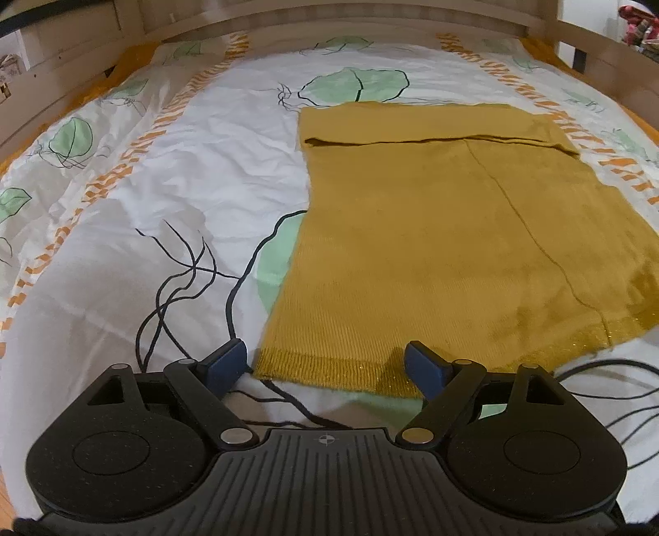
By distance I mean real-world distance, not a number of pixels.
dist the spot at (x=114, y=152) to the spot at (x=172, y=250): 46.7cm
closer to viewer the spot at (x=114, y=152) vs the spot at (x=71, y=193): The spot at (x=71, y=193)
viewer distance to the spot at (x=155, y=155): 40.7cm
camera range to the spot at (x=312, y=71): 63.6cm
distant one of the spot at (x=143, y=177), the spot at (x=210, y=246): The spot at (x=143, y=177)
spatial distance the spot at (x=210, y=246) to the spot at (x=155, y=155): 28.9cm
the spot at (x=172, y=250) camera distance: 21.2cm
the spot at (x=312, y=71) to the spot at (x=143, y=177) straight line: 51.2cm
